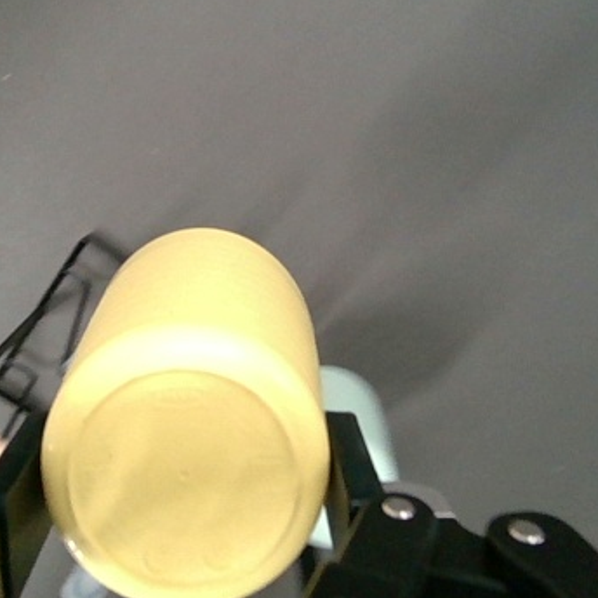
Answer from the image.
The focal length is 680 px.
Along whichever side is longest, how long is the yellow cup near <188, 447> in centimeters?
8.9 centimetres
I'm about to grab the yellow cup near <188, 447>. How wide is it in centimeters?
5.4 centimetres
